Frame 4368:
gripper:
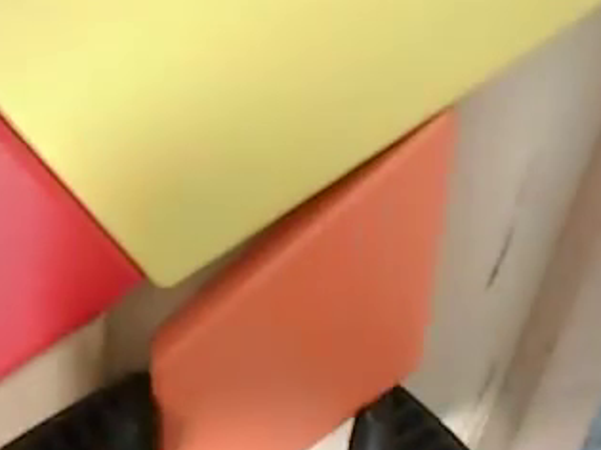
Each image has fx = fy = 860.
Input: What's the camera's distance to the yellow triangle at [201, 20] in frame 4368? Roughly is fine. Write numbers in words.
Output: ten centimetres
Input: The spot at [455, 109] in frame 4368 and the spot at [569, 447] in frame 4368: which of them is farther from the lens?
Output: the spot at [569, 447] in frame 4368
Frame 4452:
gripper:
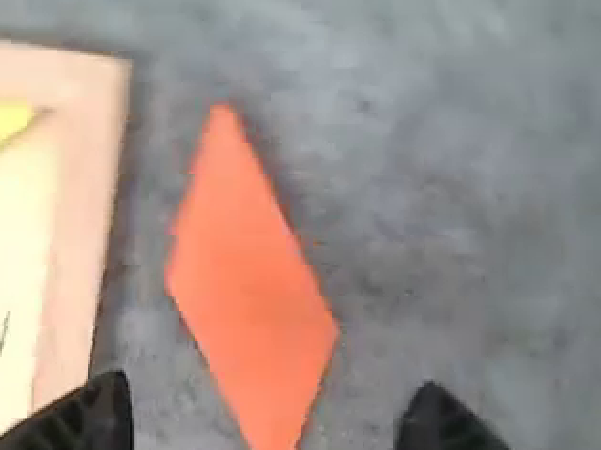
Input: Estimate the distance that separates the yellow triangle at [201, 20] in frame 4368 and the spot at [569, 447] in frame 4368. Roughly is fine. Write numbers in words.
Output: eight centimetres
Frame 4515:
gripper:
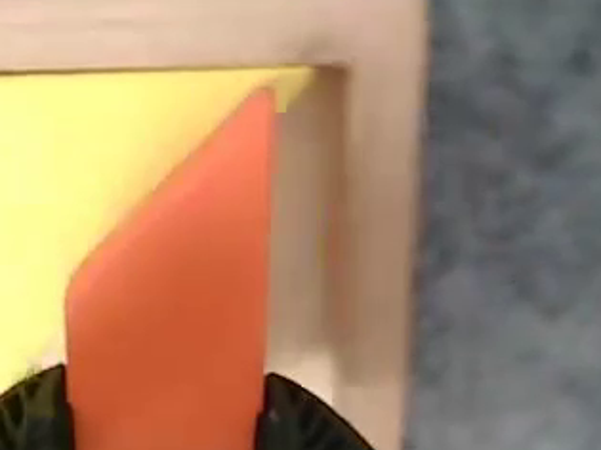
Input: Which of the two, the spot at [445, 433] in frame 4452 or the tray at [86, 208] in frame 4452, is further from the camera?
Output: the tray at [86, 208] in frame 4452
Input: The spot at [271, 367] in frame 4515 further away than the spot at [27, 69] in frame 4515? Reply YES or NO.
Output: YES
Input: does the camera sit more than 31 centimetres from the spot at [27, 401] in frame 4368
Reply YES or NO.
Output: NO
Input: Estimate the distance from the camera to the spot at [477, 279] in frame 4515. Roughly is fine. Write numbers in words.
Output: fourteen centimetres
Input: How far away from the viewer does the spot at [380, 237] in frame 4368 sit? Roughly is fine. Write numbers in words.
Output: eleven centimetres
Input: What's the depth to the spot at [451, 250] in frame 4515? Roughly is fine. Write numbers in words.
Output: fourteen centimetres
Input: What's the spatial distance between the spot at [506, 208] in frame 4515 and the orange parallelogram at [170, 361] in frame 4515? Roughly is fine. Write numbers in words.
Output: six centimetres
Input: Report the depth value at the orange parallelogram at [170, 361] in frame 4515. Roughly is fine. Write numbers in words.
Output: twelve centimetres
